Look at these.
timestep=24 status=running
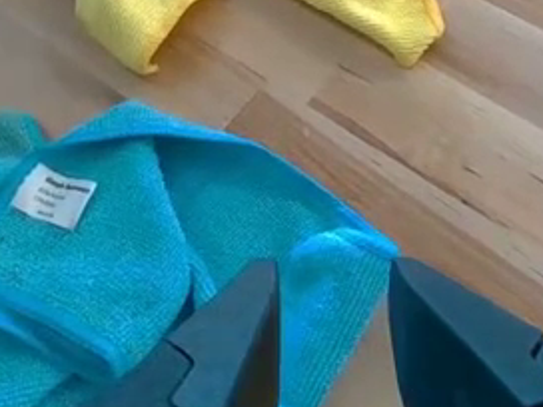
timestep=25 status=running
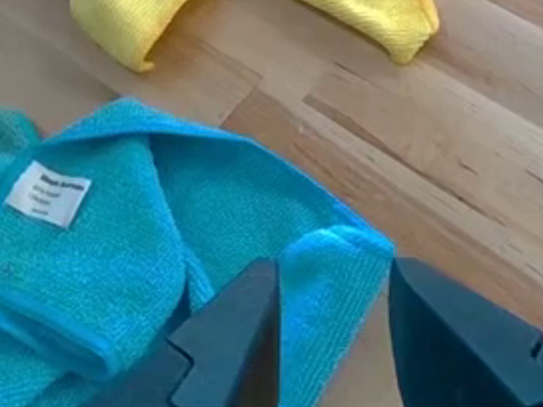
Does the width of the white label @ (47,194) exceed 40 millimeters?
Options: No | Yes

No

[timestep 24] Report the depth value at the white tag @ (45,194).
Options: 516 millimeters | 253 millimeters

253 millimeters

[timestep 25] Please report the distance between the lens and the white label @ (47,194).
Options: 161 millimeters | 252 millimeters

252 millimeters

